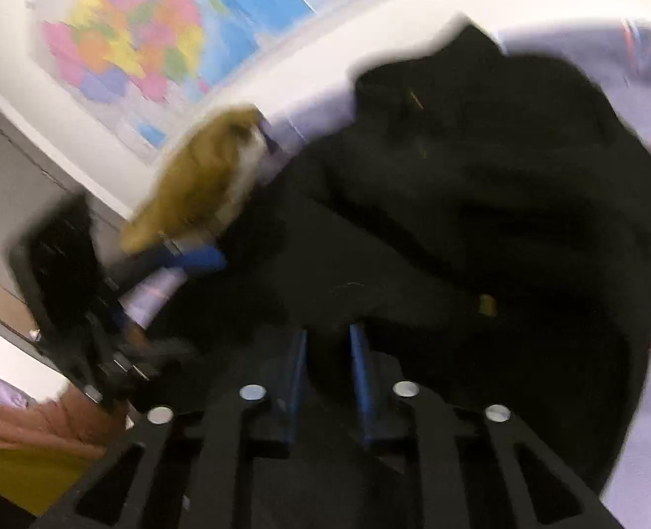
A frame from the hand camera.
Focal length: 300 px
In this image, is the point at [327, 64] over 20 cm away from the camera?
Yes.
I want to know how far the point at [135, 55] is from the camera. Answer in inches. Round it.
About 16 in.
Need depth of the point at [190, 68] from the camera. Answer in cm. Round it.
About 43 cm.
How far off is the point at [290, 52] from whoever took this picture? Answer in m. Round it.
About 0.35 m.
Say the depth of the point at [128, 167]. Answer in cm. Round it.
About 92 cm.
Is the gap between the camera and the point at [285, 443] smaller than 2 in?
No.
